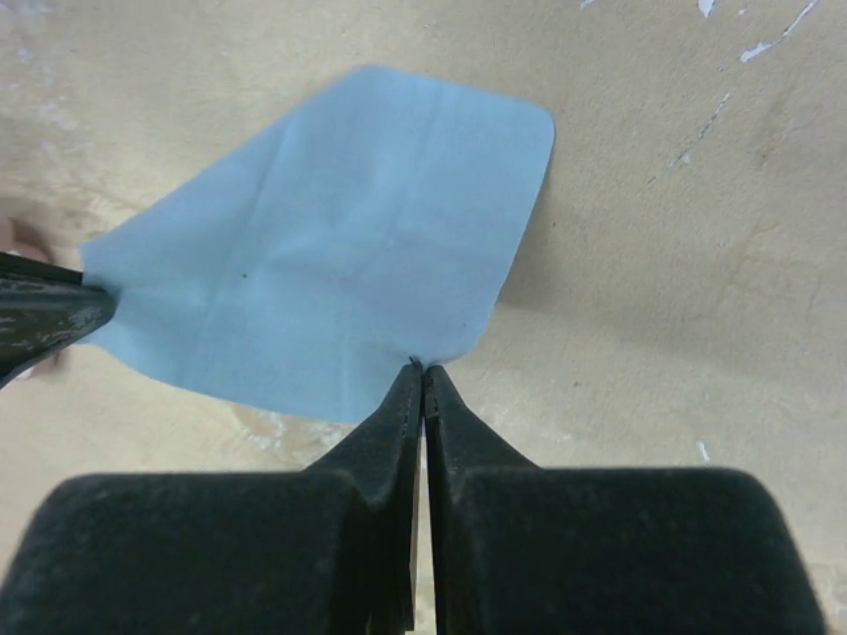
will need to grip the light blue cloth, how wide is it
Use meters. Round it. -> About 0.16 m
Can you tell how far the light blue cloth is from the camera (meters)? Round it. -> About 0.20 m
